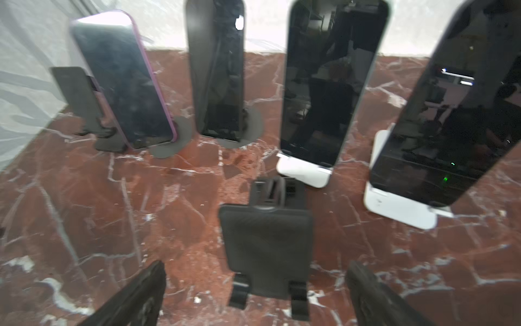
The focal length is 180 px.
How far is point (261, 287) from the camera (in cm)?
16.2
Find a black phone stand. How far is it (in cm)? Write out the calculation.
Location: (268, 226)
Endpoints: (225, 248), (311, 248)
Span in pixels = 311 - 225 = 86 px
True span: about 6.7 cm
Depth = focal length * true span / span in pixels = 180 * 6.7 / 86 = 14.0 cm
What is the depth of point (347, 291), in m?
0.181
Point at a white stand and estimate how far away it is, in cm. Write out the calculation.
Location: (313, 174)
Endpoints: (277, 163), (329, 179)
Span in pixels = sqrt((329 - 277)^2 + (179 - 163)^2) = 54 px
True span: about 6.8 cm
Depth = focal length * true span / span in pixels = 180 * 6.8 / 54 = 22.7 cm
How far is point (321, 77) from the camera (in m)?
0.159
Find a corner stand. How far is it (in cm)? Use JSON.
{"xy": [254, 129], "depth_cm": 29.7}
